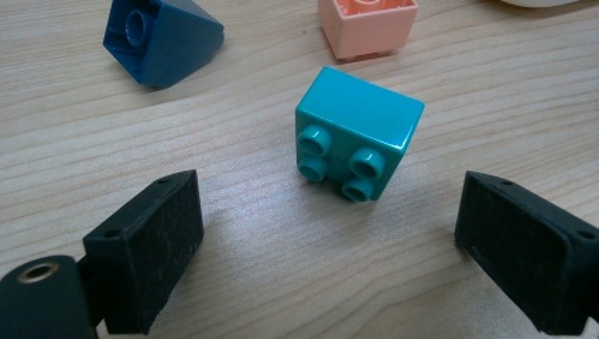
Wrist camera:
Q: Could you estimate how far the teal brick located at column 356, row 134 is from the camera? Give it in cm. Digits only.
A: 8.2
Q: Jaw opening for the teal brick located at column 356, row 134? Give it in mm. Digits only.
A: 32
